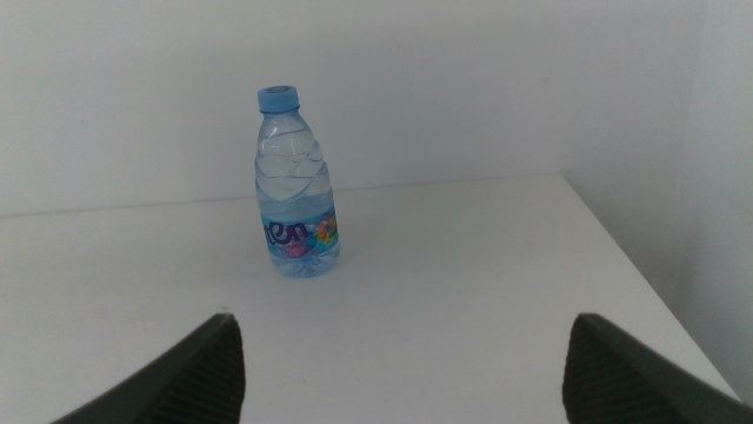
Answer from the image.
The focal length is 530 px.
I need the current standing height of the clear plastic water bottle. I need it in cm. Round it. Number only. 16
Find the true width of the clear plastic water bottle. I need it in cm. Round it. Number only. 6
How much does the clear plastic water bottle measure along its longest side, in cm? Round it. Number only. 17
